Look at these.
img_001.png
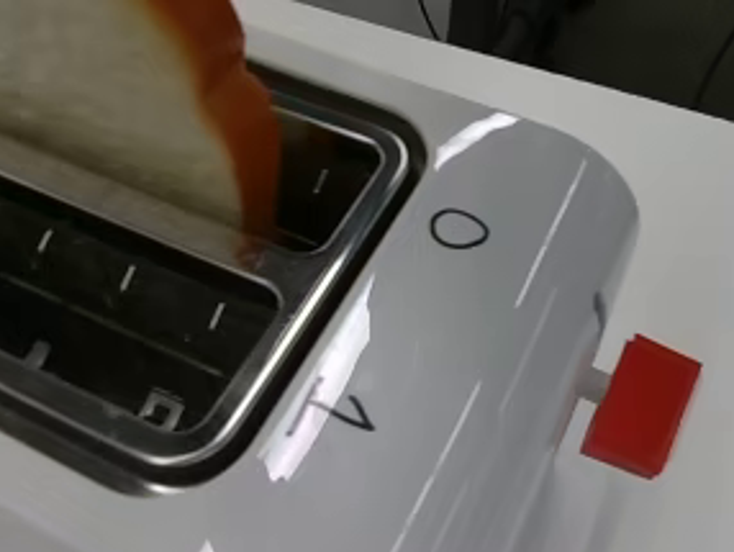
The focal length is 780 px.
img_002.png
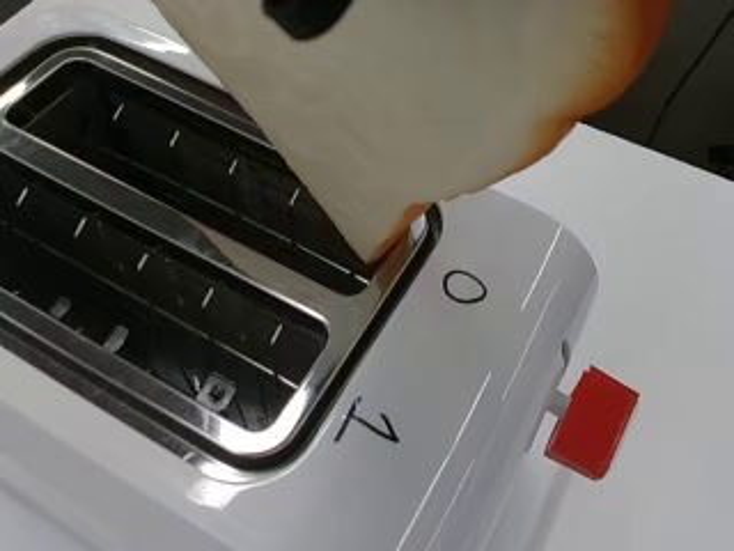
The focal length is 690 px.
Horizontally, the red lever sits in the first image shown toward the right.
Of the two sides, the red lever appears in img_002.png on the right.
